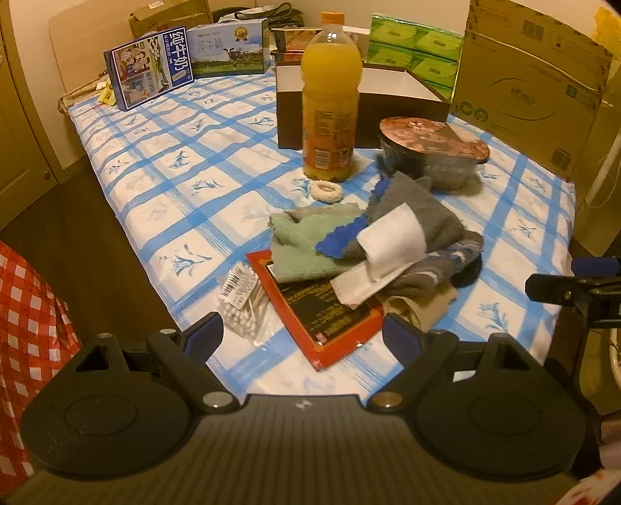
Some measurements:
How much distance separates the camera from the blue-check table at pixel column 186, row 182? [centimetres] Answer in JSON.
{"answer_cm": 47.2}
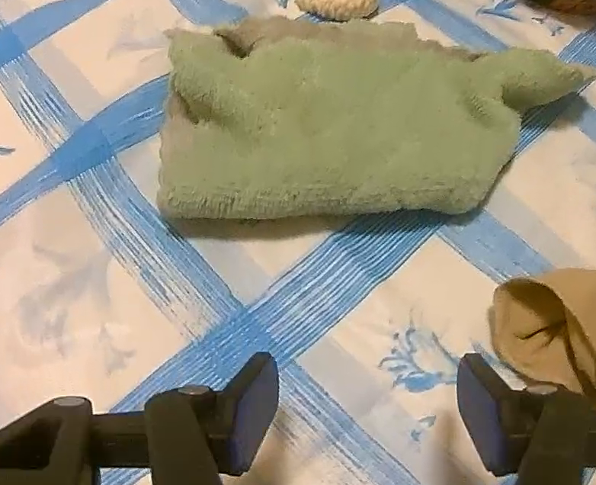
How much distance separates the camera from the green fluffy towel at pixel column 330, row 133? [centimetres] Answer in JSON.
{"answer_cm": 23.1}
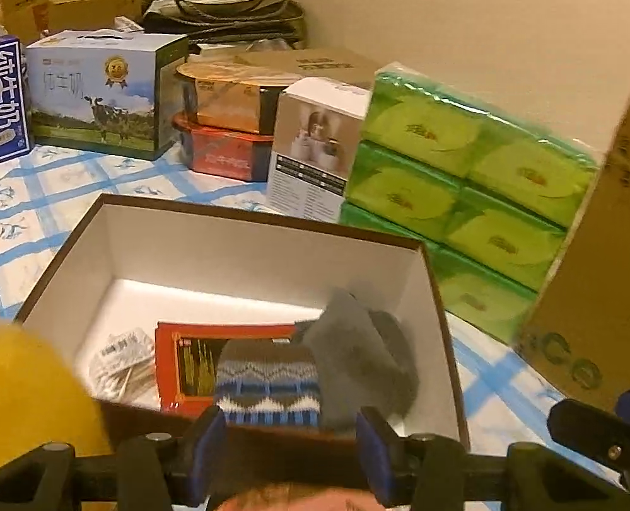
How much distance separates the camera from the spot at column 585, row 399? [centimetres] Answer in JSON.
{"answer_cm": 46.6}
